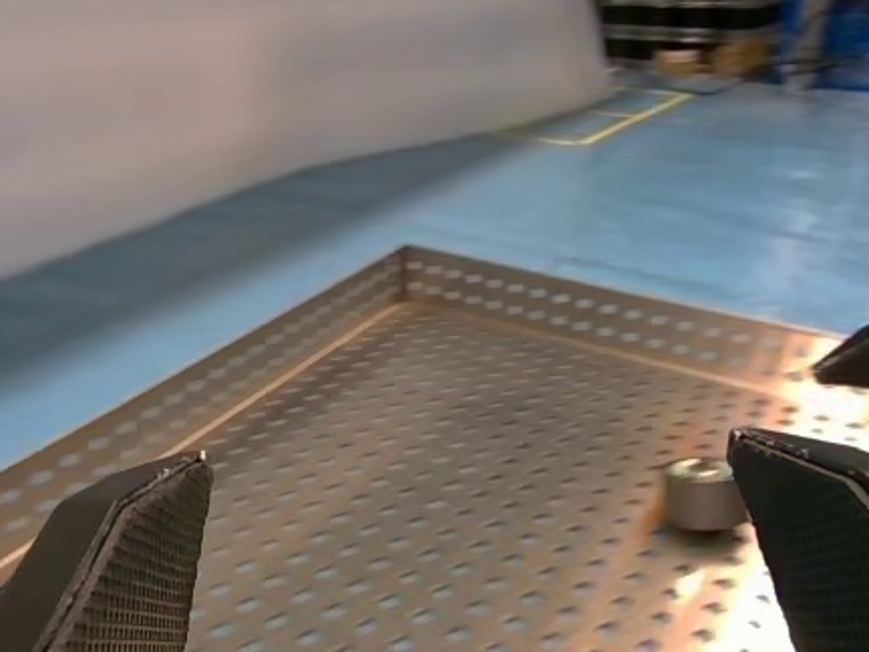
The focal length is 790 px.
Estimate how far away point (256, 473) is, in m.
0.365
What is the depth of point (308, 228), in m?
0.663
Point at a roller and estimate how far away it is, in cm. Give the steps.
Position in the image: (703, 494)
Endpoints: (704, 459), (704, 532)
Apparent size = 532 - 459 = 73 px
Physical size ≈ 3.1 cm
Distance from the camera = focal length × physical size / apparent size = 790 × 3.1 / 73 = 33.5 cm
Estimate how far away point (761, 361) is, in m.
0.415
